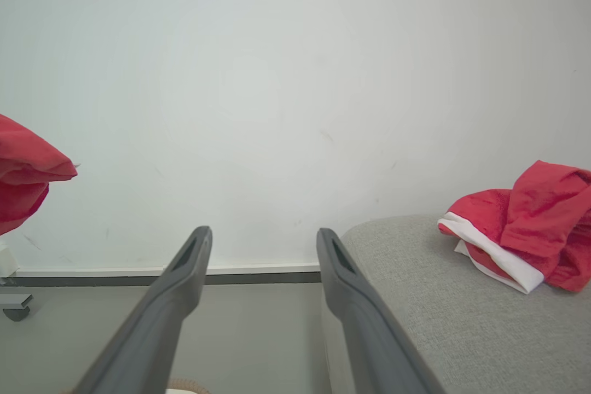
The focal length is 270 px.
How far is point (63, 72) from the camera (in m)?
0.59
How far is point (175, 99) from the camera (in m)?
0.61
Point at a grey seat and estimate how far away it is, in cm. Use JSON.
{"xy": [505, 341], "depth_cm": 22.4}
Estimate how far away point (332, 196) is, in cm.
69.5
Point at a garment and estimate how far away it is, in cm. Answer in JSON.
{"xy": [532, 229], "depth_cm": 26.4}
